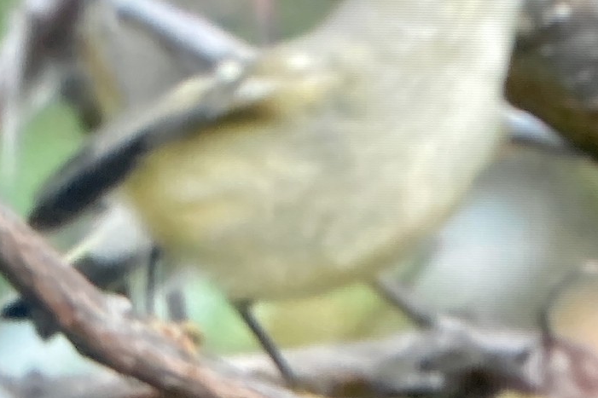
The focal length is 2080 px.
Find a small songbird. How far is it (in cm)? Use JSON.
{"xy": [324, 127], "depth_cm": 30.5}
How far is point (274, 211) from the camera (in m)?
0.300
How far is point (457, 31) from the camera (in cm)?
32.5
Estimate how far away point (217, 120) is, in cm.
30.4
